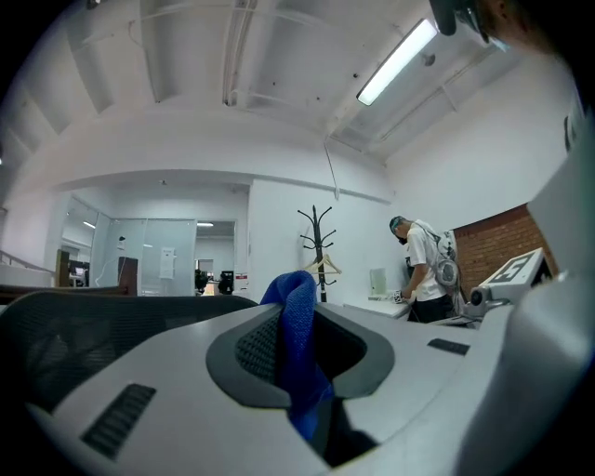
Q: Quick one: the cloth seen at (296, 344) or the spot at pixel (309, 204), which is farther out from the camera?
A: The spot at pixel (309, 204) sits farther back.
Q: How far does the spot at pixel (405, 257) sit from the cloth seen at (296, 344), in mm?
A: About 2623 millimetres, straight-line.
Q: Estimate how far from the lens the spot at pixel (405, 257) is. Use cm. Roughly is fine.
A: It's about 196 centimetres away.
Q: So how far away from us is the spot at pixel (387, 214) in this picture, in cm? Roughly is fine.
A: Roughly 208 centimetres from the viewpoint.
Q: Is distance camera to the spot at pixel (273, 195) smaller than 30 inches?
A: nope
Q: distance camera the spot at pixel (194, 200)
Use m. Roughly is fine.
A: Depth: 2.79 metres.
